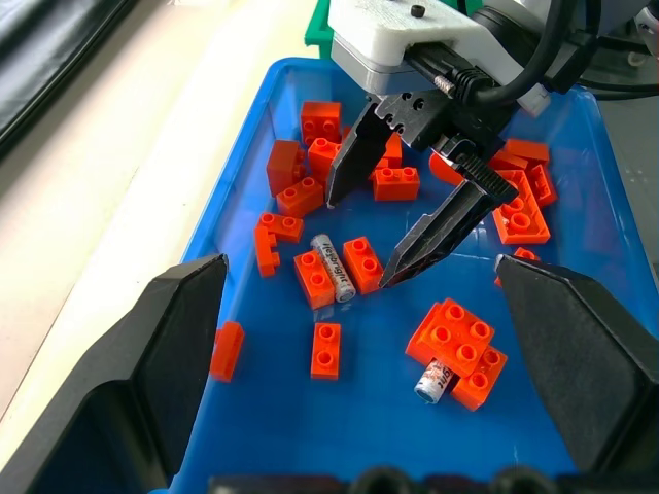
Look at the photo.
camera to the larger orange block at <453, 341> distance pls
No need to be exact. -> 208 millimetres.
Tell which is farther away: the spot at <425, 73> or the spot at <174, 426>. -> The spot at <425, 73>.
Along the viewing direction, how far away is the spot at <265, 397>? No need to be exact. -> 219 millimetres.
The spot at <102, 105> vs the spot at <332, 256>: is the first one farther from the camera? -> Yes.
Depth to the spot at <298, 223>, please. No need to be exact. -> 273 millimetres.
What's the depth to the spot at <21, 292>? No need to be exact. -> 254 millimetres.
